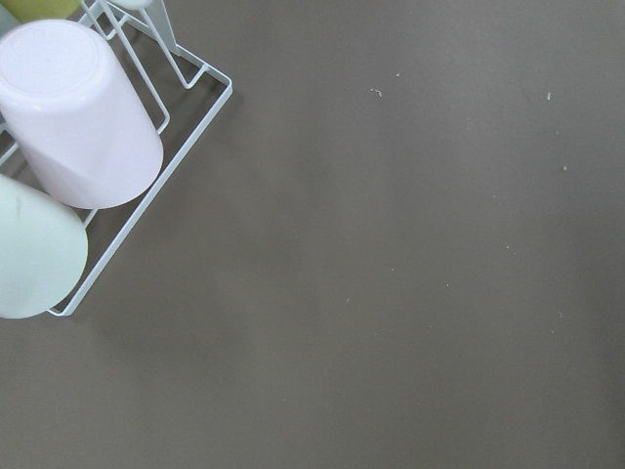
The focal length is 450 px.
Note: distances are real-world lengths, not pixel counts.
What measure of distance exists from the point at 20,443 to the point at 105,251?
14.6cm

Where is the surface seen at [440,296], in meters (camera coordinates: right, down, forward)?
(0.106, 0.049, 0.377)

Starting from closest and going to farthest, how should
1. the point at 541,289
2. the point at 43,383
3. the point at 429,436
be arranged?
1. the point at 43,383
2. the point at 429,436
3. the point at 541,289

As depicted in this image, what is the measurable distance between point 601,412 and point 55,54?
0.458m

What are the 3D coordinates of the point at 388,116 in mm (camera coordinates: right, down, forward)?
(66, -106, 402)

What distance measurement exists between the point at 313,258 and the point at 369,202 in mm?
68

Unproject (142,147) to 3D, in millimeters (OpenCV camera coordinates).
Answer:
(-98, -52, 260)

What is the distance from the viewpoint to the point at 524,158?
0.411 metres

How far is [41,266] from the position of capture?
0.236m

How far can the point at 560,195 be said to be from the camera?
1.337ft

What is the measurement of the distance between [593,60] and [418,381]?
353 millimetres

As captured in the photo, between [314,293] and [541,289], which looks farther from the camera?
[541,289]

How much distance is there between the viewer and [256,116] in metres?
0.387

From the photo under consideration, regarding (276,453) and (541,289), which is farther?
(541,289)

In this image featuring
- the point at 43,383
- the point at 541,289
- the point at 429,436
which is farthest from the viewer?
the point at 541,289

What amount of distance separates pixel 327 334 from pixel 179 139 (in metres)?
0.200

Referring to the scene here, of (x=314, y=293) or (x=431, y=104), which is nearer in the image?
(x=314, y=293)

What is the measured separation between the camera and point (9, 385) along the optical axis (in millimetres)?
325

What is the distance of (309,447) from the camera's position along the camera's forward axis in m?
0.343

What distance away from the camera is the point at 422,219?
38.8cm

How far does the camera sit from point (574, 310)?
38.9 cm

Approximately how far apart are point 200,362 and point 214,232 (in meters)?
0.101

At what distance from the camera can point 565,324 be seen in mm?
386
